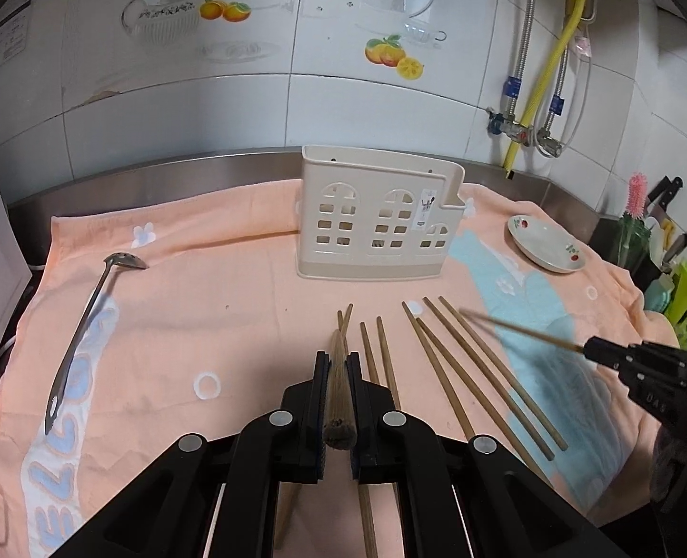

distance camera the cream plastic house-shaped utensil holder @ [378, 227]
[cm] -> It's about 31.2 centimeters away.
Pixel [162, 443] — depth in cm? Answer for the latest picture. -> It's about 16.8 centimeters away.
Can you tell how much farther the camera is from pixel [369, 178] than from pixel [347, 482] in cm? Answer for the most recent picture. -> 9.5 centimeters more distance.
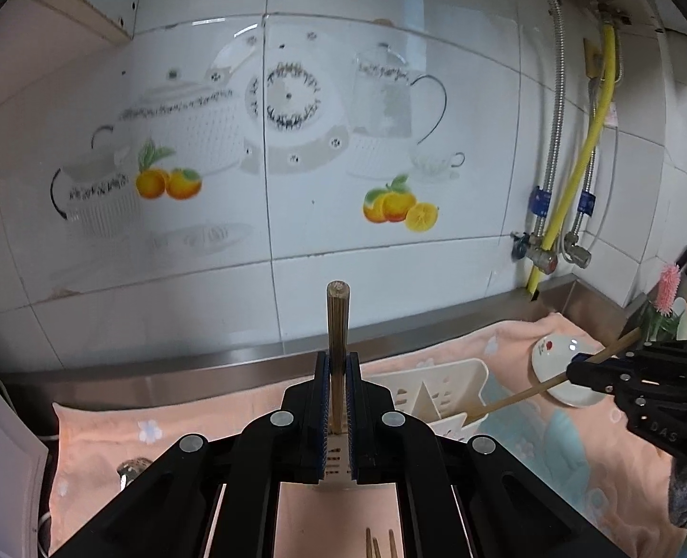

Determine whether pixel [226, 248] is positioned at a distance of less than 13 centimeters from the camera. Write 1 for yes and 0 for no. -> 0
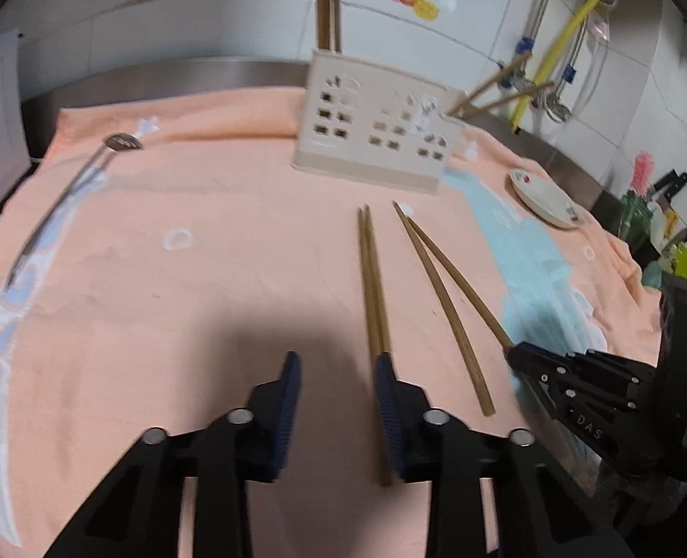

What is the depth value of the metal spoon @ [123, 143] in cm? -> 25.1 centimeters.
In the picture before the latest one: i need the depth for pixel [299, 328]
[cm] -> Estimated at 35.1 centimeters.
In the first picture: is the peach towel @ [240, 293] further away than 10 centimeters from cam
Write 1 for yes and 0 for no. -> 1
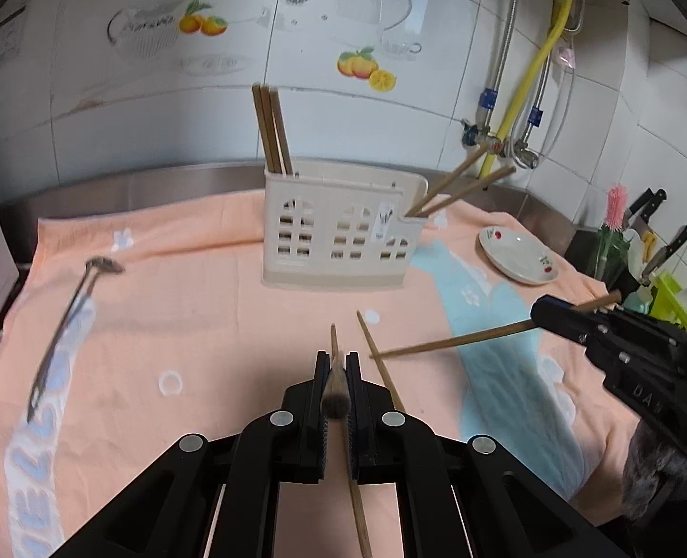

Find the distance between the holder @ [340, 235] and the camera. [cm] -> Maybe 32.4 centimeters.
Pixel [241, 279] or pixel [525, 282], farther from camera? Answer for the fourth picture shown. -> Pixel [525, 282] lies farther out.
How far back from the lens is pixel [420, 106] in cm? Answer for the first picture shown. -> Looks like 40.0 centimeters.
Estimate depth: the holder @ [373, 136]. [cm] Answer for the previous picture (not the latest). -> The camera is 29.8 centimeters from the holder @ [373, 136].
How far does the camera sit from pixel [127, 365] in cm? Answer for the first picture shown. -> It's about 20.5 centimeters away.
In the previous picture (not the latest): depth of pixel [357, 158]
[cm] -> 31.8 centimeters.
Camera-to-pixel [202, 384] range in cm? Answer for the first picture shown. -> The depth is 21.9 centimeters.
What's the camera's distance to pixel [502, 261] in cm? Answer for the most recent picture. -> Around 51.7 centimeters.
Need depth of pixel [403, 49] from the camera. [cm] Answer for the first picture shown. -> The depth is 32.7 centimeters.
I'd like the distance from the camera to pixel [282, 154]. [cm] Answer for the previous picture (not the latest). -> Somewhere near 34.0 centimeters.
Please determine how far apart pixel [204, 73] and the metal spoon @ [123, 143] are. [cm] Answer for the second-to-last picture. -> I get 14.4 centimeters.
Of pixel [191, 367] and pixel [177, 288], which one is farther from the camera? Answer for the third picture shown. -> Pixel [177, 288], I'd say.
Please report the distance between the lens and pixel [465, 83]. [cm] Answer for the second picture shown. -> The depth is 26.4 centimeters.
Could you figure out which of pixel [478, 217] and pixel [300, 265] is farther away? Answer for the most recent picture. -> It would be pixel [478, 217].
